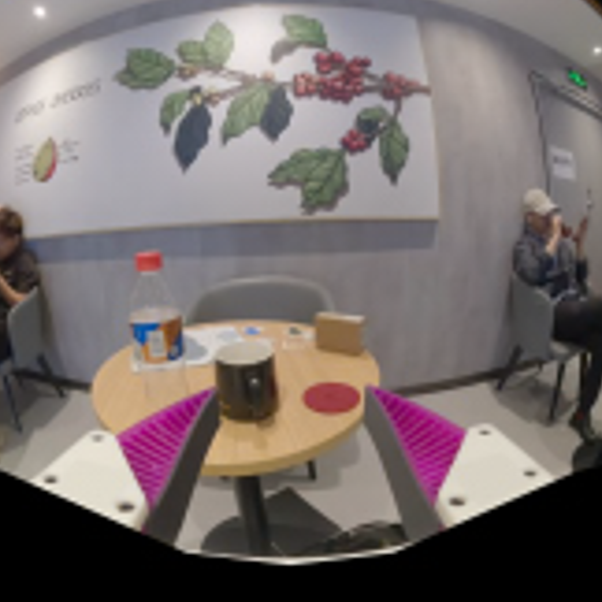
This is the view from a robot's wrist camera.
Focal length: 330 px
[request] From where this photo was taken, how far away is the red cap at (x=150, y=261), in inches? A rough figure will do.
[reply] About 13 in
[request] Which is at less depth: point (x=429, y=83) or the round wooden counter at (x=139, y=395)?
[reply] The round wooden counter at (x=139, y=395)
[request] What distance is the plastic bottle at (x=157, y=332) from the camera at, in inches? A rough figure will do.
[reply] About 13 in
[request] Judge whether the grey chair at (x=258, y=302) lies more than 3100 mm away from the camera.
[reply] No
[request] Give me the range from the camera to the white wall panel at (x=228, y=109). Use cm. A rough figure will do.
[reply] About 134 cm
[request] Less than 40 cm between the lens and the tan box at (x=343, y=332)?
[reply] No
